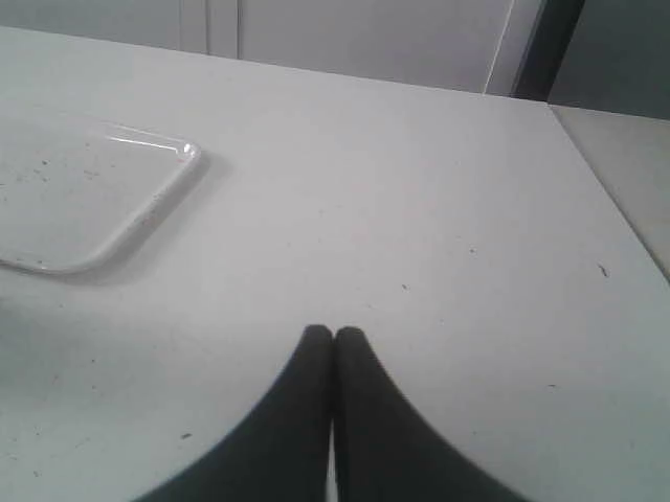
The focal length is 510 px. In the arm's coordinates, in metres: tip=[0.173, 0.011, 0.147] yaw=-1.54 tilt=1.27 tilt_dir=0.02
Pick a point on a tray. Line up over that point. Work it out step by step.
Tray: pixel (85, 200)
Going straight down, the gripper lands: below the image
Gap right in the image ≈ -0.181 m
Gap up in the image ≈ 0.260 m
Image right, in the arm's axes = (cos(yaw), sin(yaw)) = (cos(-1.54), sin(-1.54)) = (0.031, -1.000)
Image up, in the arm's axes = (-sin(yaw), cos(yaw)) = (1.000, 0.031)
Move = gap right × image right + gap up × image up = -0.181 × (0.031, -1.000) + 0.260 × (1.000, 0.031) = (0.254, 0.189) m
Goal = tip + move = (0.173, 0.011) + (0.254, 0.189) = (0.427, 0.200) m
Distance to move = √(0.254² + 0.189²) = 0.317 m
Lined up already (within 0.02 m)? 0.317 ≥ 0.02, so no
